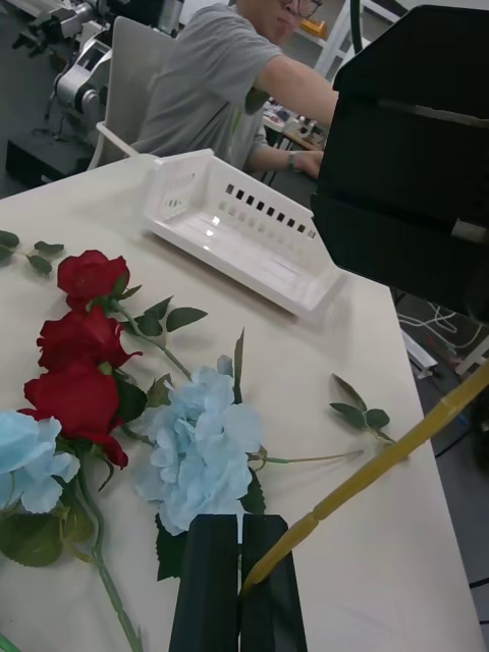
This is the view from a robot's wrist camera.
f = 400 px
- point (x=296, y=125) camera range: 291.6 cm
- point (x=427, y=351) camera range: 269.9 cm
- point (x=150, y=475) camera range: 35.3 cm
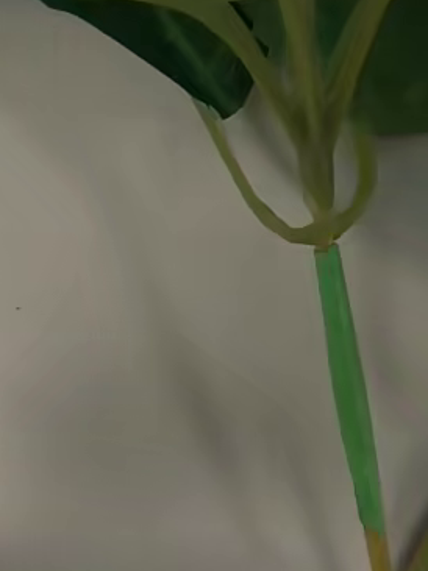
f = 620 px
- point (x=88, y=568) camera range: 10.9 cm
- the blue flowers located at (x=292, y=36) camera range: 10.3 cm
- point (x=82, y=378) camera range: 10.8 cm
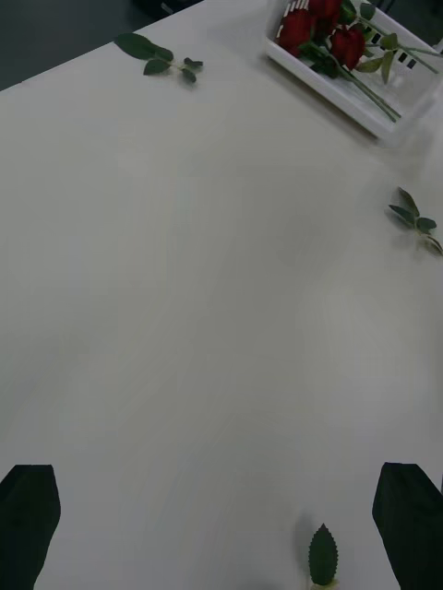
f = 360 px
- the red flowers located at (x=319, y=26) camera range: 75.9 cm
- point (x=92, y=79) camera range: 54.5 cm
- point (x=370, y=41) camera range: 82.6 cm
